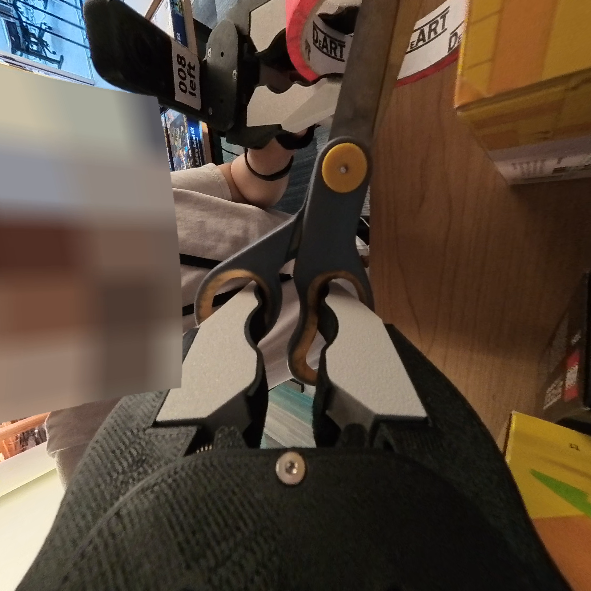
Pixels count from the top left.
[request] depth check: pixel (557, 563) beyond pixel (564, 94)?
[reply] Yes
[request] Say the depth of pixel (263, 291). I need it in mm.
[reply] 119
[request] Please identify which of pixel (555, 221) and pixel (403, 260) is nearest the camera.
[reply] pixel (555, 221)
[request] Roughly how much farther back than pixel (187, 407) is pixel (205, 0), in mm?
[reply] 1946
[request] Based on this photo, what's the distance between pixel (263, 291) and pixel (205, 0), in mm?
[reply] 3136
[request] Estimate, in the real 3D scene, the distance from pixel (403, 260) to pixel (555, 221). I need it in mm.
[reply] 110
